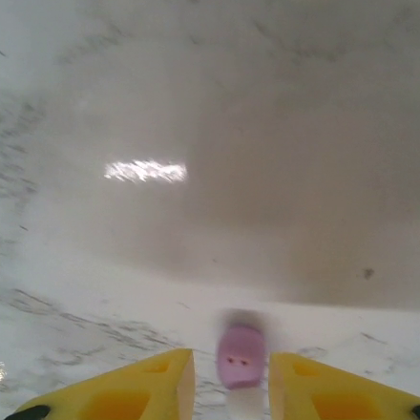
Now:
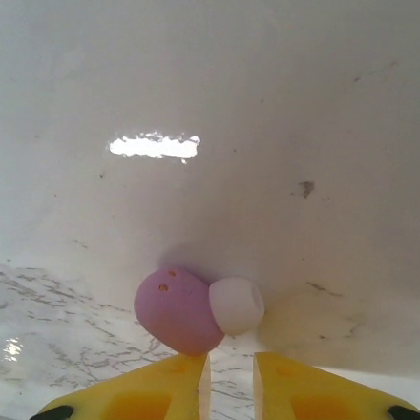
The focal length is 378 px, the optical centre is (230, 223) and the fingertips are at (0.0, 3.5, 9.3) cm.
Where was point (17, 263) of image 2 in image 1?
[123, 318]
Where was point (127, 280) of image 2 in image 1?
[211, 331]
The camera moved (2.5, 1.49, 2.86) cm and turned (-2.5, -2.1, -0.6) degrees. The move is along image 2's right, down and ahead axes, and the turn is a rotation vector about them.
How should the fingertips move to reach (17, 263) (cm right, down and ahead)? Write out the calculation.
In image 1: (123, 318)
Lens distortion: small
With the camera's turn undone = (123, 318) rotated by (2.5, 2.1, 0.6) degrees = (138, 299)
Disparity in x = 138 - 17 = 121 px
Pixels from centre = 138 - 230 = -92 px
Depth = (focal length × move right - pixels from centre × move ahead) / disparity = (378 × 2.5 - (-92) × 2.86) / 121 = (945 - (-263.12)) / 121 = 1208.12 / 121 = 10.0 cm
Right of the camera = (x - centre x) × depth / focal length = (17 - 230) × 10.0 / 378 = -5.6 cm
Down from the camera = (y - centre y) × depth / focal length = (263 - 223) × 10.0 / 378 = 1.1 cm
From the fingertips = (right, down, depth) - fingertips = (-5.6, 1.1, 10.0) - (0.0, 3.5, 9.3) = (-5.6, -2.4, 0.7) cm
Between the fingers? no
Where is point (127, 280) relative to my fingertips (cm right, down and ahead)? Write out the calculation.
In image 1: (211, 331)
Lens distortion: small
With the camera's turn undone = (211, 331) rotated by (2.5, 2.1, 0.6) degrees = (224, 313)
Disparity in x = 224 - 127 = 97 px
Pixels from centre = 224 - 230 = -6 px
Depth = (focal length × move right - pixels from centre × move ahead) / disparity = (378 × 2.5 - (-6) × 2.86) / 97 = (945 - (-17.16)) / 97 = 962.16 / 97 = 9.9 cm
Right of the camera = (x - centre x) × depth / focal length = (127 - 230) × 9.9 / 378 = -2.7 cm
Down from the camera = (y - centre y) × depth / focal length = (280 - 223) × 9.9 / 378 = 1.5 cm
From the fingertips = (right, down, depth) - fingertips = (-2.7, 1.5, 9.9) - (0.0, 3.5, 9.3) = (-2.7, -2.0, 0.6) cm
Between the fingers? maybe
